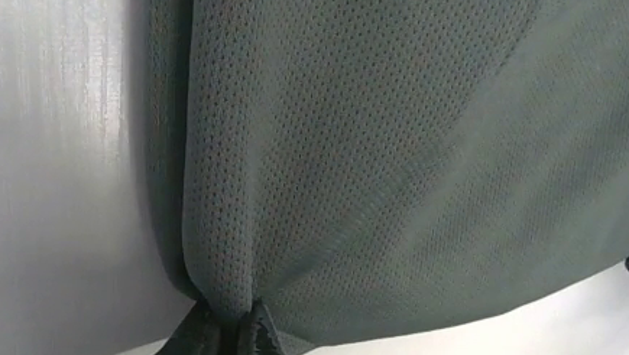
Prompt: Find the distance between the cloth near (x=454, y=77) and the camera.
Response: 14 cm

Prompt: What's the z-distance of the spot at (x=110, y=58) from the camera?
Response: 11 cm

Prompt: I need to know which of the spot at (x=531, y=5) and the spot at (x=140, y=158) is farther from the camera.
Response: The spot at (x=531, y=5)

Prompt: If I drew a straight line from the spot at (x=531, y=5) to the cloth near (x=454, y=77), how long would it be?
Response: 2 cm

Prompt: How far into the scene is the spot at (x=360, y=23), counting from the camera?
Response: 12 cm

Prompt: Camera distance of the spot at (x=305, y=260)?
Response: 14 cm

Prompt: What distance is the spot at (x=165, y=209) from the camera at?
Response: 13 cm

